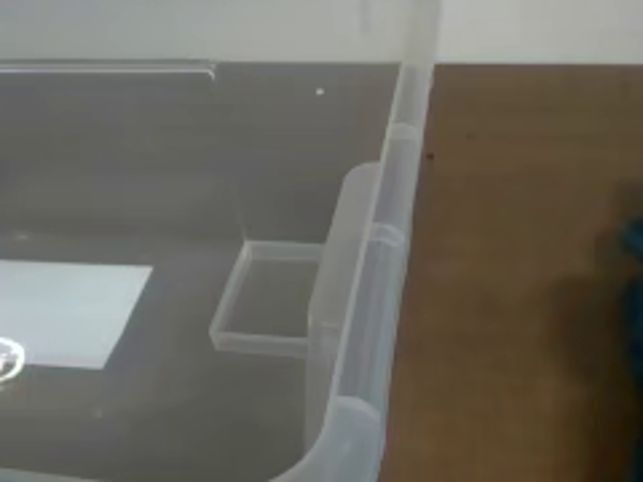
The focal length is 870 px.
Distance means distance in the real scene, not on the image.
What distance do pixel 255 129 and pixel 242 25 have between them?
5.1cm

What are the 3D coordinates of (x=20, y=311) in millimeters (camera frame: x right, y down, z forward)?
(-141, 33, 400)

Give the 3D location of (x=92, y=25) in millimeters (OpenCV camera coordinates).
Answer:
(-105, -99, 385)

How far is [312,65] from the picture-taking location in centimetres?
37.7

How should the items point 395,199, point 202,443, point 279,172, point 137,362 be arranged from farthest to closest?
point 279,172
point 137,362
point 202,443
point 395,199

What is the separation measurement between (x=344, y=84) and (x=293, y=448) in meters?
0.15

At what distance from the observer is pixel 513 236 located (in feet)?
1.44

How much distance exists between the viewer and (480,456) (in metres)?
0.33

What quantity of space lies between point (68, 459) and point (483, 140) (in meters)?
0.30

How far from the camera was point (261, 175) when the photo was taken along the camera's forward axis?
41.3 centimetres

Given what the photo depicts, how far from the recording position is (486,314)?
0.39 m

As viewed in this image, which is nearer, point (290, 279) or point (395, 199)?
point (395, 199)

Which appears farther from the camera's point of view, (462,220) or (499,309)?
(462,220)

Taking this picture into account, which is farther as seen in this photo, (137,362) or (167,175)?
(167,175)

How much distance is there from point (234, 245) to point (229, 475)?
14.2 centimetres

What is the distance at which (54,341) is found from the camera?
0.38 metres

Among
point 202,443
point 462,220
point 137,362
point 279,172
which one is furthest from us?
point 462,220

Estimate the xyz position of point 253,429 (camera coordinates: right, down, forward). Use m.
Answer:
(-0.027, 0.070, 0.336)

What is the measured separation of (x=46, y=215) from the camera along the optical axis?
0.45 meters

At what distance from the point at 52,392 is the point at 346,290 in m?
0.20

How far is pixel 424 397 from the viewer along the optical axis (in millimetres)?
352

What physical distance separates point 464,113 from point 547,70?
8.6 cm

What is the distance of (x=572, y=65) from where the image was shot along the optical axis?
60.5 centimetres
